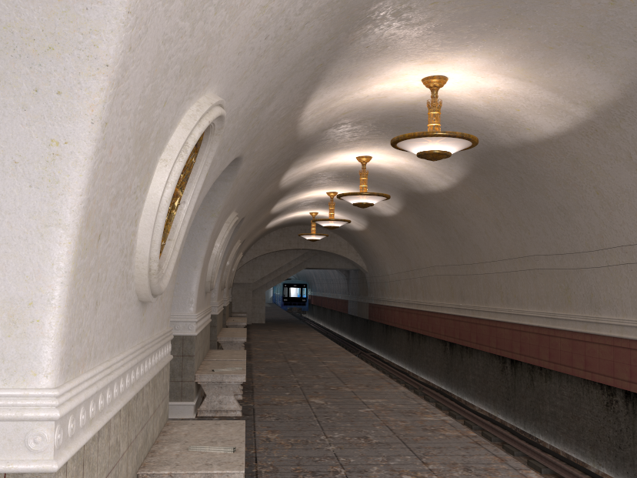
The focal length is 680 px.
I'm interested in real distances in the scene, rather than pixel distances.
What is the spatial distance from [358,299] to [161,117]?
27.7 metres

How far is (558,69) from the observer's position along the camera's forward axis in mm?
7040

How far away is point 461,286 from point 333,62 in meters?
10.4

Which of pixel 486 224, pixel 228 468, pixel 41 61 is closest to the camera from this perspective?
pixel 41 61

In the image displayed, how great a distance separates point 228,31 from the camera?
3.31 metres

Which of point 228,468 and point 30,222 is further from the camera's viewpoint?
point 228,468

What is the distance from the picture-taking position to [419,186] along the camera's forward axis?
1410cm

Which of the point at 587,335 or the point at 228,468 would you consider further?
the point at 587,335

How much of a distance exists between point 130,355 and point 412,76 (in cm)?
533

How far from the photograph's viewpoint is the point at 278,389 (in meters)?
10.4

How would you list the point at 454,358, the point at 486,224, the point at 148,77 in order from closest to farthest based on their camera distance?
the point at 148,77
the point at 486,224
the point at 454,358

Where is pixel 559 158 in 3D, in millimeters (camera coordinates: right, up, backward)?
(3156, 1056, -8931)

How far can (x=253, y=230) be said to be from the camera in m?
18.9

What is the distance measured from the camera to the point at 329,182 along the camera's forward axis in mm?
15678

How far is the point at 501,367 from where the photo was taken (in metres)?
13.6

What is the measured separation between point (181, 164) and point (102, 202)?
0.94 m

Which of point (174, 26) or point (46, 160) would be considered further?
point (174, 26)

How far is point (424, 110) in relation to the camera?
30.6ft

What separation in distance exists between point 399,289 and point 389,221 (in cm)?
400

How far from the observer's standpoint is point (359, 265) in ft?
89.6

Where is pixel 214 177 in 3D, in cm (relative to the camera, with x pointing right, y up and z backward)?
(-88, 52, -580)

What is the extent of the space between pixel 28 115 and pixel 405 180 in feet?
40.7

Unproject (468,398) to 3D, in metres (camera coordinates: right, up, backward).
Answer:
(3.43, -3.63, -15.46)
